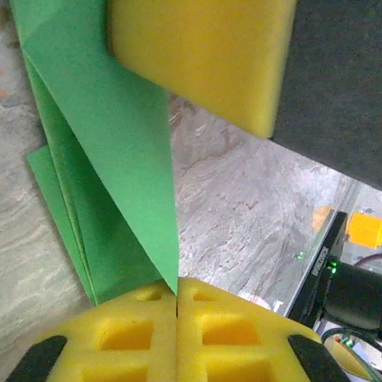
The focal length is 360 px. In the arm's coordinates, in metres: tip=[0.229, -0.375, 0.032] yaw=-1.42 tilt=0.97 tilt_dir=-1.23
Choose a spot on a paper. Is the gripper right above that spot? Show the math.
Paper: at (102, 129)
Where the gripper would land: (134, 281)
Error right in the picture: about -0.008 m
Error up in the picture: about 0.045 m
Picture right, in the arm's axes = (cos(yaw), sin(yaw)) = (cos(-1.42), sin(-1.42)) = (0.150, -0.989)
Picture up, in the arm's axes = (-sin(yaw), cos(yaw)) = (0.989, 0.150)
Move = error right * picture right + error up * picture up = -0.008 * (0.150, -0.989) + 0.045 * (0.989, 0.150) = (0.043, 0.015) m
Target = tip + move = (0.229, -0.375) + (0.043, 0.015) = (0.272, -0.360) m
Length of the move = sqrt(0.043^2 + 0.015^2) = 0.046 m
Lined up (within 0.02 m)? 0.046 >= 0.02, so no
